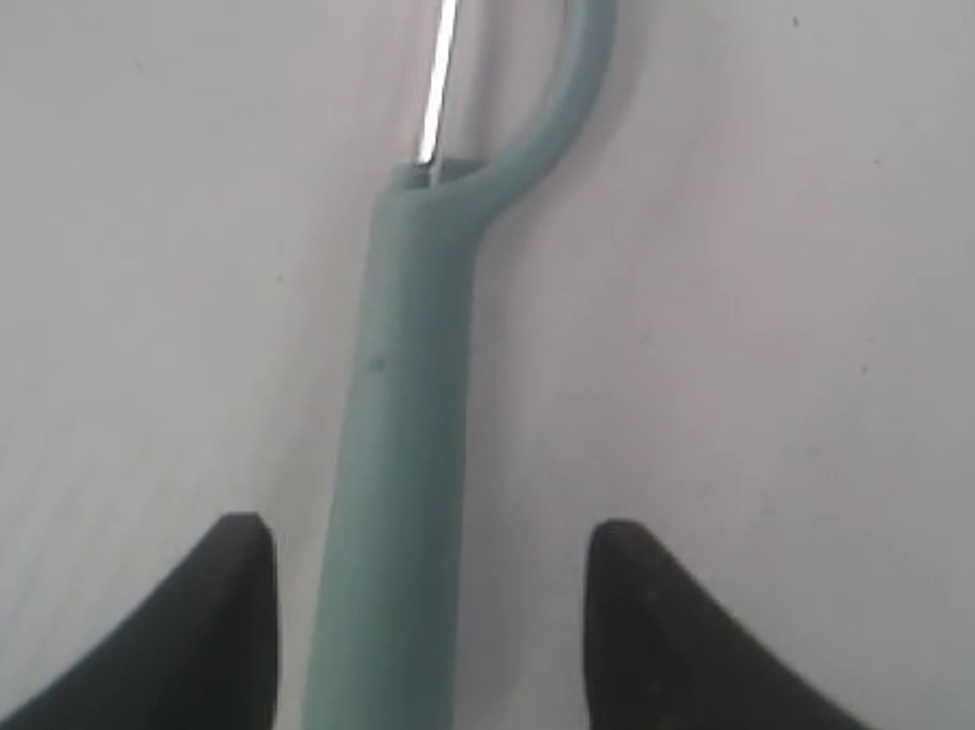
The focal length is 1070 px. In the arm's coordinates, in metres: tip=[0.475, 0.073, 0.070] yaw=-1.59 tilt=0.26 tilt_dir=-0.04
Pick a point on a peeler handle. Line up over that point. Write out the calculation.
Peeler handle: pixel (380, 681)
Where the gripper would land: (431, 503)
Error right in the image ≈ -0.007 m
Error up in the image ≈ -0.027 m
Image right, in the arm's axes = (cos(yaw), sin(yaw)) = (cos(-1.59), sin(-1.59)) = (-0.019, -1.000)
Image up, in the arm's axes = (-sin(yaw), cos(yaw)) = (1.000, -0.019)
Move = error right * image right + error up * image up = -0.007 * (-0.019, -1.000) + (-0.027) * (1.000, -0.019) = (-0.027, 0.008) m
New position = tip + move = (0.475, 0.073) + (-0.027, 0.008) = (0.448, 0.081) m
Length of the move = sqrt((-0.027)^2 + 0.008^2) = 0.028 m
Lined up before moving (within 0.02 m)? 0.028 >= 0.02, so no
